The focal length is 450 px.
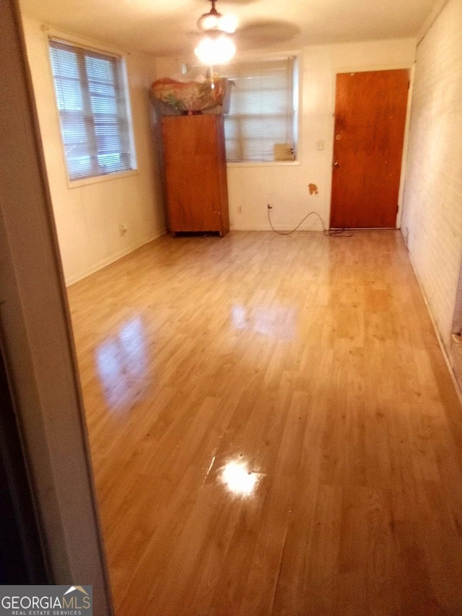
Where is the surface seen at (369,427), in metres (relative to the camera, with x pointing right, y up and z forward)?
(0.64, -0.55, 2.10)

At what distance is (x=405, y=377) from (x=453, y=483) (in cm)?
82

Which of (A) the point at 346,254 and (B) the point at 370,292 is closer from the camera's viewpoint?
(B) the point at 370,292

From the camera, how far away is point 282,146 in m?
6.12

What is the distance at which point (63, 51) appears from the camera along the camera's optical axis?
13.8 ft

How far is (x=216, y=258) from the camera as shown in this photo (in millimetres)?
5066

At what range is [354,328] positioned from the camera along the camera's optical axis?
3.17m

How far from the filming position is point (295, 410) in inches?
88.8

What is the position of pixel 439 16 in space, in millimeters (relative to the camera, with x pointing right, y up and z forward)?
(1775, 2477, 3859)

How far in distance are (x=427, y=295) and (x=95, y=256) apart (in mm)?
3275

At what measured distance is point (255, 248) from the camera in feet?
17.8

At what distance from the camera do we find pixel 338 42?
538 centimetres

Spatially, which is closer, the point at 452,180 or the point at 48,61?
the point at 452,180

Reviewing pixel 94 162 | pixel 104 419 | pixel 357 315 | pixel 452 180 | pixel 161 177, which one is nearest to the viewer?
pixel 104 419

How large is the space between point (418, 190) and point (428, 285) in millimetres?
1463

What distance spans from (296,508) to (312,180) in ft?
16.8

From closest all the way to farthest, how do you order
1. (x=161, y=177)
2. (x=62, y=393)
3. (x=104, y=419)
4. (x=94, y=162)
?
1. (x=62, y=393)
2. (x=104, y=419)
3. (x=94, y=162)
4. (x=161, y=177)

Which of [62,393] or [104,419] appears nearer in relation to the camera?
[62,393]

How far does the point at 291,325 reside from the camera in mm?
3242

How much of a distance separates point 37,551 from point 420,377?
2214 mm

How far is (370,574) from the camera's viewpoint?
1.40 m

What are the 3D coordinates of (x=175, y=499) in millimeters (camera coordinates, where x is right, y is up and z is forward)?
(-213, -730, 1733)

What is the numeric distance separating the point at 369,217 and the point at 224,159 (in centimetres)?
209
